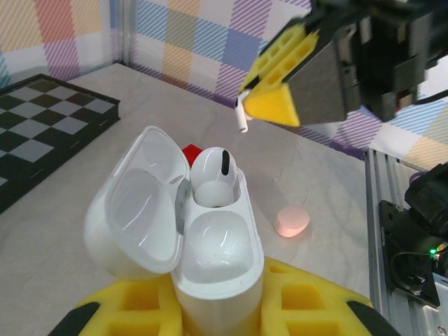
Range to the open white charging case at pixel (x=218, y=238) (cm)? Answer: ~6.5 cm.
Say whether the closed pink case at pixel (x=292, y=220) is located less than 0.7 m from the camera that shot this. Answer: Yes.
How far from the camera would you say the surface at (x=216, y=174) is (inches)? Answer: ~3.2 in.
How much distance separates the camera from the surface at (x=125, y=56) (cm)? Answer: ~81.0 cm.
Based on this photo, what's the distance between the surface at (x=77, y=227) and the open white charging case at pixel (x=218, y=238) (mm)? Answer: ~351 mm.
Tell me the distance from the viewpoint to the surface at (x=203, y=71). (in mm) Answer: ~772 mm.
